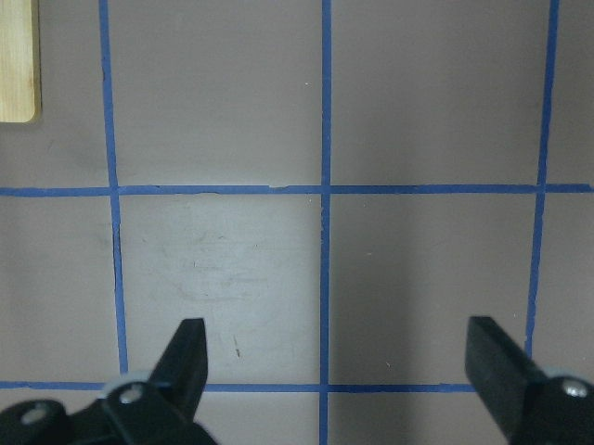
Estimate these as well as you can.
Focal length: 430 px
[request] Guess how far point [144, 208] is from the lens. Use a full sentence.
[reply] The camera is separated from point [144, 208] by 19.4 in.
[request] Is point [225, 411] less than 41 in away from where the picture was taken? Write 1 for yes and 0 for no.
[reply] 1
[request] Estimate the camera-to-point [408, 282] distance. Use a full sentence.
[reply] From where the picture was taken, point [408, 282] is about 19.7 in away.
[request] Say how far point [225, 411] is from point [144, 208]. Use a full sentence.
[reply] The distance separating point [225, 411] and point [144, 208] is roughly 10.3 in.
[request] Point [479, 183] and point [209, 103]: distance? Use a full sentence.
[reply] The vector from point [479, 183] to point [209, 103] has a length of 12.2 in.
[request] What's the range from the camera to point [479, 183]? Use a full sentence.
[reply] The estimated depth of point [479, 183] from the camera is 19.0 in.
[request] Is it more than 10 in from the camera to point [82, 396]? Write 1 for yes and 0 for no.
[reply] 1
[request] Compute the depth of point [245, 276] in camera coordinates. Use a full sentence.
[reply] The camera is separated from point [245, 276] by 19.8 in.
